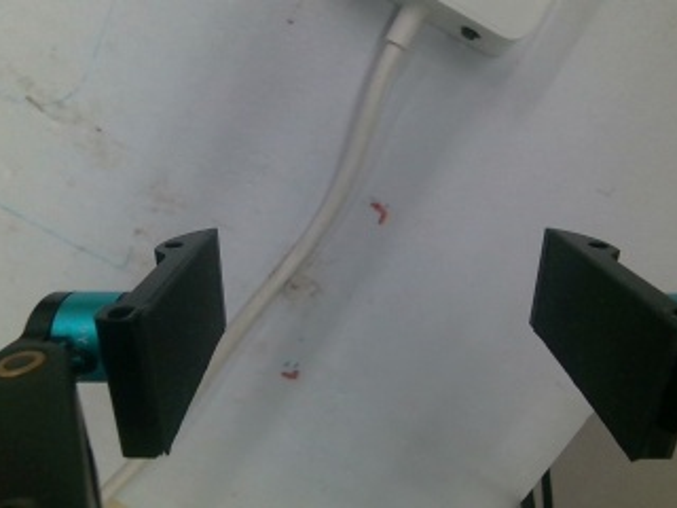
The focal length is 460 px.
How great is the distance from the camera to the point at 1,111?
0.726 feet

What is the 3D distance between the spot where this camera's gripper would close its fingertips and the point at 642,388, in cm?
5.8

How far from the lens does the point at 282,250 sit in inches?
8.84

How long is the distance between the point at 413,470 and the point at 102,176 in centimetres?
22.1

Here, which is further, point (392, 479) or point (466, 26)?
point (392, 479)

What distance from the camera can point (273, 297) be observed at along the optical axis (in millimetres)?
229

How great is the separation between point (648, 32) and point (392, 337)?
0.174m

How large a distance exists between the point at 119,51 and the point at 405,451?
0.243 meters

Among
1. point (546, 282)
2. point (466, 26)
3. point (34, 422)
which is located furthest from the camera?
point (466, 26)

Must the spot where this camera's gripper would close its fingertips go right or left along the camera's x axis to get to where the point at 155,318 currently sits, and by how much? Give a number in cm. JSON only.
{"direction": "left", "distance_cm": 4.0}

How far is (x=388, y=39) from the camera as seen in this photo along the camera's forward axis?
0.607 ft

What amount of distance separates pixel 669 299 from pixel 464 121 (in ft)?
0.474

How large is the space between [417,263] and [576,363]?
0.128m

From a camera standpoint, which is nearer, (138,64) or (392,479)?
(138,64)

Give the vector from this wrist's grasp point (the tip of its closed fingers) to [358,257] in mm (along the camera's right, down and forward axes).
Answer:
(0, 0, 110)

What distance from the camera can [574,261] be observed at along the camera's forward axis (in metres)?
0.096

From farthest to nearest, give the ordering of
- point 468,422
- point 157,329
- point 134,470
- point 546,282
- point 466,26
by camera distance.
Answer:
point 134,470 > point 468,422 > point 466,26 > point 546,282 > point 157,329

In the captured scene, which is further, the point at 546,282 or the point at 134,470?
the point at 134,470

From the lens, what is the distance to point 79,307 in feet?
0.266

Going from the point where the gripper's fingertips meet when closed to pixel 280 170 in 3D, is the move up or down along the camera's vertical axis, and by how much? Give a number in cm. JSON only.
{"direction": "up", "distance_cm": 4.1}

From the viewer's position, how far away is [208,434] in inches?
9.90

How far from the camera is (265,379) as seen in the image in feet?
0.791

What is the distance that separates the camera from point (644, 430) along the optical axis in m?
0.075

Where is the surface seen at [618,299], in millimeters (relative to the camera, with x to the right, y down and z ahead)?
(50, 8, 81)

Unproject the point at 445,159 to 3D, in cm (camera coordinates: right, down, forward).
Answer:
(4.9, -4.3, 20.9)

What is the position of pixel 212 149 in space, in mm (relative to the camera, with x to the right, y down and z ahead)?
(-59, -49, 216)
